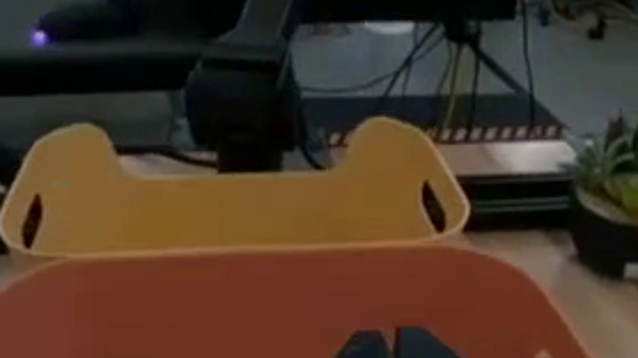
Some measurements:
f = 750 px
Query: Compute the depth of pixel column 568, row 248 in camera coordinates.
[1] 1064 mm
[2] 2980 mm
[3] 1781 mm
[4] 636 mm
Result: 4
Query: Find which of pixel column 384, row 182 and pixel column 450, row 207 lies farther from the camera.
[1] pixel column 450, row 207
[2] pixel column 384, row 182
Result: 2
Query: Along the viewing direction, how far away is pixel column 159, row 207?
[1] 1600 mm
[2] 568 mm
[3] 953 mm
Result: 2
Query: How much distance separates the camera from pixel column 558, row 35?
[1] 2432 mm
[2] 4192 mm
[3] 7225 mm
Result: 2
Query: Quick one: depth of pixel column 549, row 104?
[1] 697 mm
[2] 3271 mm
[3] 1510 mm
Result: 2
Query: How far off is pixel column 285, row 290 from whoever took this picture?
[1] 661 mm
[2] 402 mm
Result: 2
